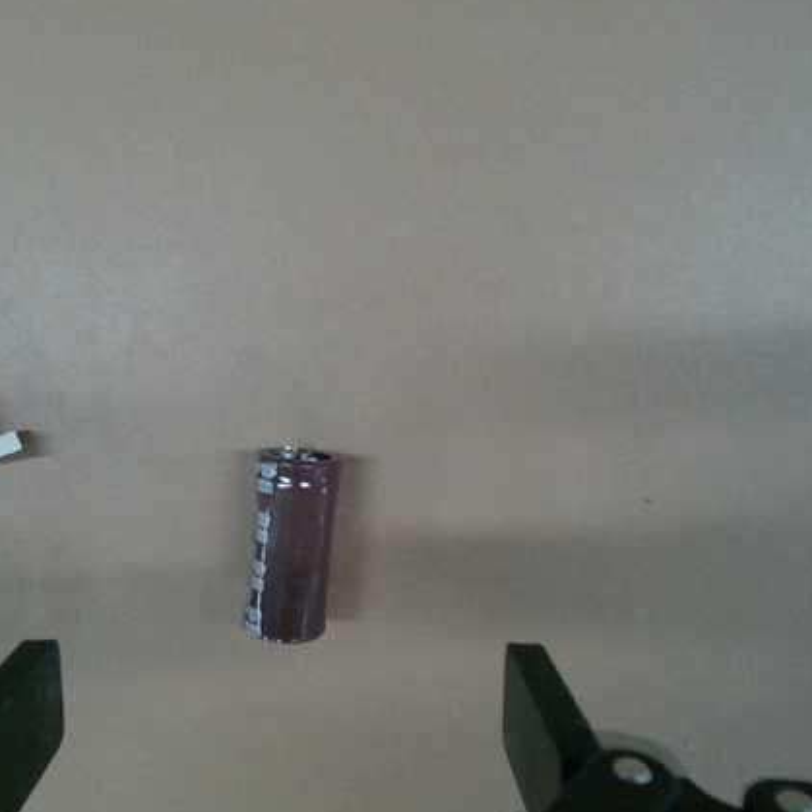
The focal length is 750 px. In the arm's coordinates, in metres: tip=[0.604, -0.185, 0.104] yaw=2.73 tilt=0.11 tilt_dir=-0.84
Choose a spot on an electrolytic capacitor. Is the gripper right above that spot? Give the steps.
Electrolytic capacitor: at (295, 543)
Where the gripper would land: (325, 574)
Error right in the picture ≈ -0.010 m
Error up in the picture ≈ 0.012 m
Picture right, in the arm's axes = (cos(yaw), sin(yaw)) = (cos(2.73), sin(2.73)) = (-0.916, 0.400)
Picture up, in the arm's axes = (-sin(yaw), cos(yaw)) = (-0.400, -0.916)
Move = error right × picture right + error up × picture up = -0.010 × (-0.916, 0.400) + 0.012 × (-0.400, -0.916) = (0.004, -0.015) m
New position = tip + move = (0.604, -0.185) + (0.004, -0.015) = (0.608, -0.200) m
Distance to move = √(0.004² + (-0.015)²) = 0.016 m
Lined up (within 0.02 m)? 0.016 < 0.02, so yes
